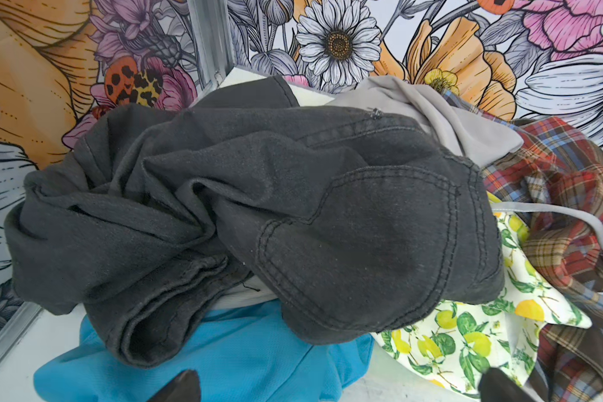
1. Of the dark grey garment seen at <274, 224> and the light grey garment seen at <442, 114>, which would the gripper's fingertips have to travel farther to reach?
The light grey garment.
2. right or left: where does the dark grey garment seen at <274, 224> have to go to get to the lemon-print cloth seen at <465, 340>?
Right.
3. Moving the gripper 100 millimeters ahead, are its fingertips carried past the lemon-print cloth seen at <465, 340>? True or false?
False.
